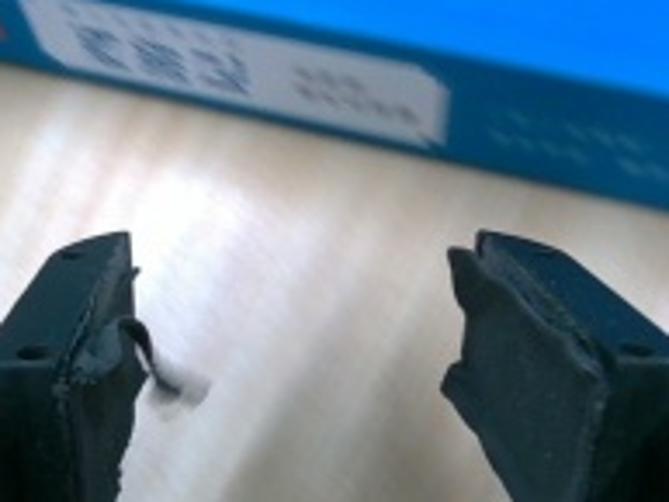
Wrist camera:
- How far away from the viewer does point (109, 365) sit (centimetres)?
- I'd estimate 8.3 cm.
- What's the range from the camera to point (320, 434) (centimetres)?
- It's 12.4 cm away.
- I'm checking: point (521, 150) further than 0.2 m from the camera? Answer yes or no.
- no
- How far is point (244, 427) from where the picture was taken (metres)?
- The depth is 0.125 m.
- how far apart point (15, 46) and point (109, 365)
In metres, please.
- About 0.107 m, straight-line.
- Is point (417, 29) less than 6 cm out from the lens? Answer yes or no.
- no
